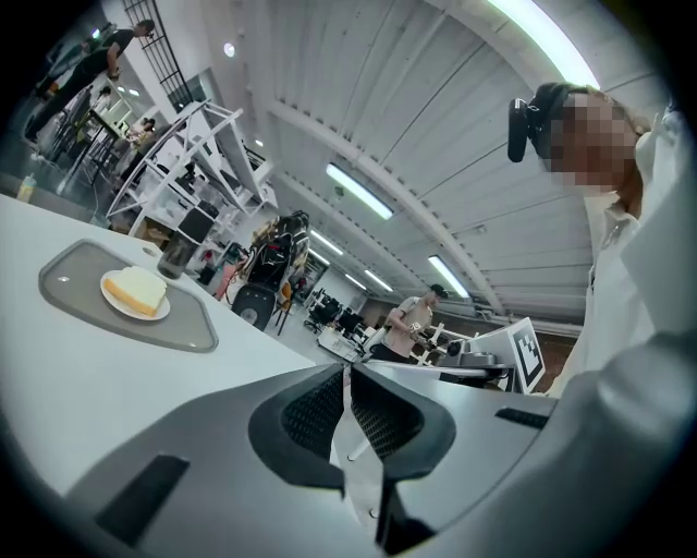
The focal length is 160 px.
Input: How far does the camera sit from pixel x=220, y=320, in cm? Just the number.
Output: 40.7
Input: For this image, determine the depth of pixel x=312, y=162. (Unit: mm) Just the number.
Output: 2736
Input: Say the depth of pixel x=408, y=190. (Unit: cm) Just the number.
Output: 214.9
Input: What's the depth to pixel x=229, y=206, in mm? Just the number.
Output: 2076
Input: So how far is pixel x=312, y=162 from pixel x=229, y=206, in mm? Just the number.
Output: 1725
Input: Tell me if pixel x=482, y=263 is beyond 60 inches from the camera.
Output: yep
